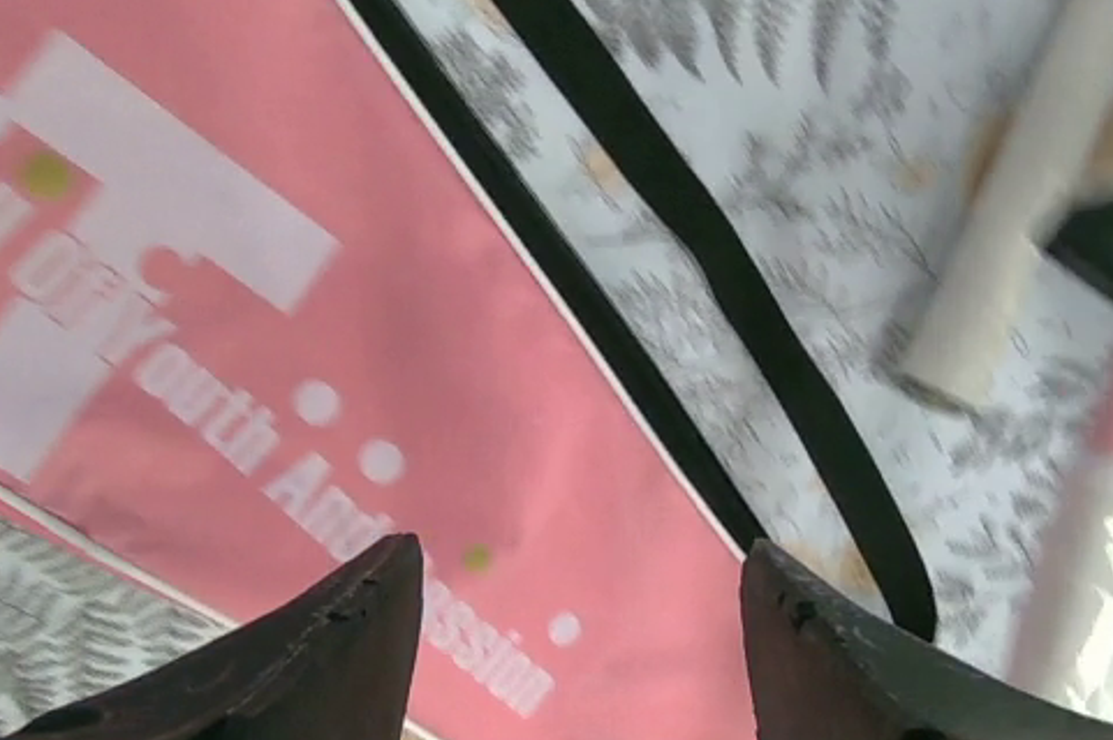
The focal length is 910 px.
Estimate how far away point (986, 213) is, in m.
0.297
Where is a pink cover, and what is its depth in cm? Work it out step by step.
Location: (177, 271)
Edges: (56, 516), (485, 208)
Apparent size = sqrt((485 - 56)^2 + (516 - 208)^2) = 528 px
Actual size ≈ 14.1 cm
Distance = focal length * actual size / apparent size = 910 * 14.1 / 528 = 24.3 cm
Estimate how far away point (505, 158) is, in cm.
26.1
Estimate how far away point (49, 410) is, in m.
0.232
